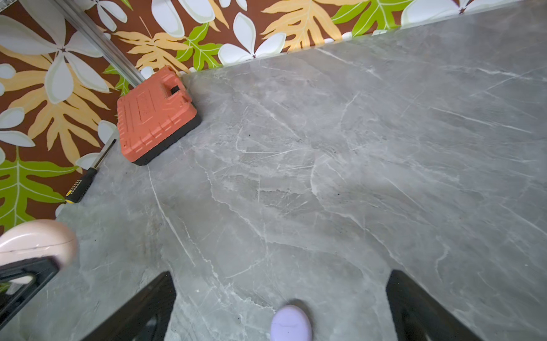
Looking at this photo, what's the depth of the spot at 99,308?
A. 7.8 inches
B. 4.1 inches
C. 28.0 inches
D. 14.7 inches
Answer: D
Looking at this photo, what's the depth of the spot at 475,61?
A. 14.0 inches
B. 5.1 inches
C. 8.4 inches
D. 3.1 inches
Answer: A
Looking at this photo, what's the depth of the spot at 397,116?
A. 14.0 inches
B. 9.5 inches
Answer: A
Looking at this photo, what's the depth of the spot at 130,178?
A. 20.4 inches
B. 29.9 inches
Answer: A
Looking at this photo, what's the depth of the spot at 274,98?
A. 19.1 inches
B. 39.5 inches
Answer: A
Looking at this photo, what's the depth of the spot at 200,209?
A. 15.8 inches
B. 24.8 inches
Answer: A
